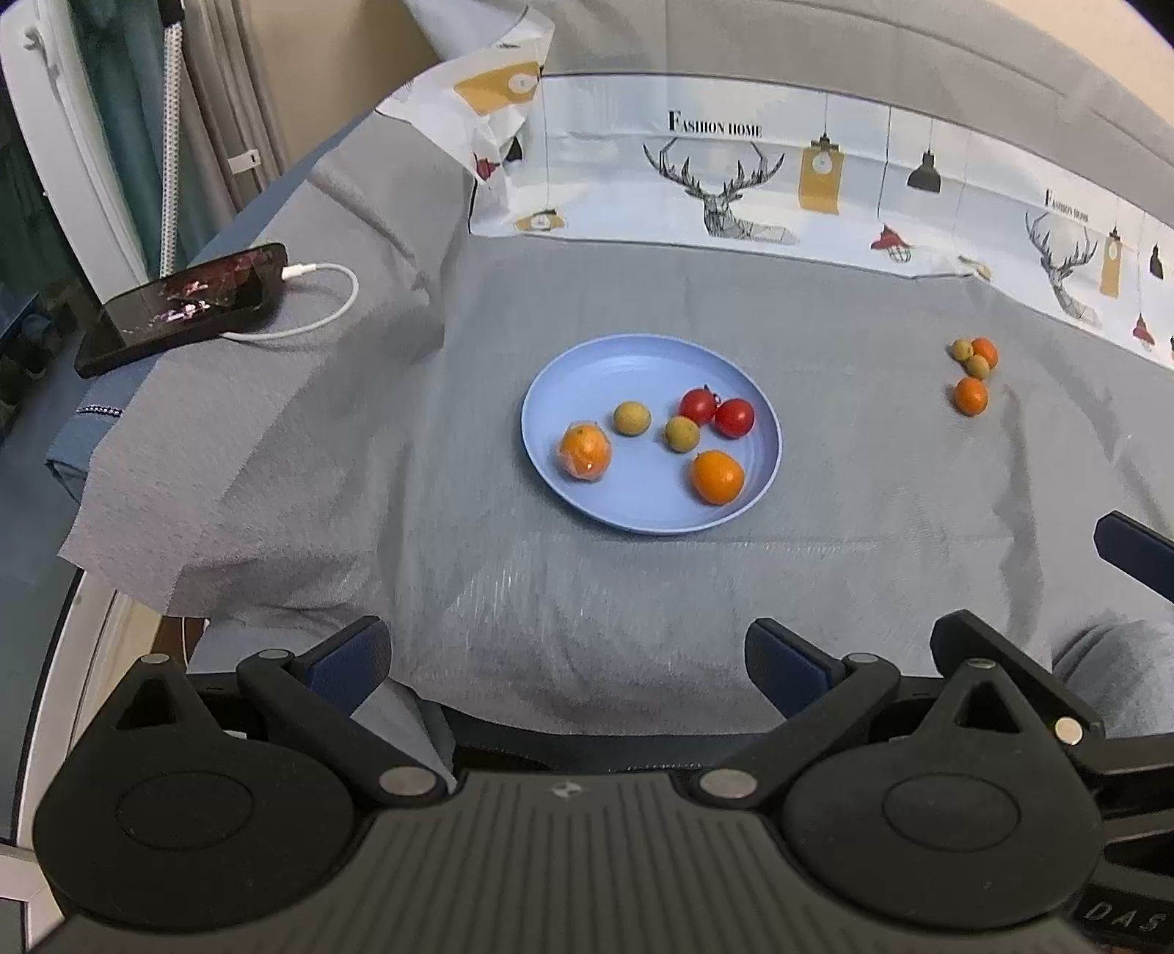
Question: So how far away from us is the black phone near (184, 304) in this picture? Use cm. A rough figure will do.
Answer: Estimated at 26 cm.

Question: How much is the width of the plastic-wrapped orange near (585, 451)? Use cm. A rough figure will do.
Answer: I'd estimate 4 cm.

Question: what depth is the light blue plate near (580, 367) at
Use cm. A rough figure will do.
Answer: Its depth is about 44 cm.

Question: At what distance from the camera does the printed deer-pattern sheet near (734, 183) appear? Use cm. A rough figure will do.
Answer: Estimated at 63 cm.

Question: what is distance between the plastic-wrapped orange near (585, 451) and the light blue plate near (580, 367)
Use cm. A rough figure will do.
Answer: About 11 cm apart.

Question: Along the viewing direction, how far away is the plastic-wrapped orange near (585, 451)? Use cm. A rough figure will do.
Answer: About 37 cm from the camera.

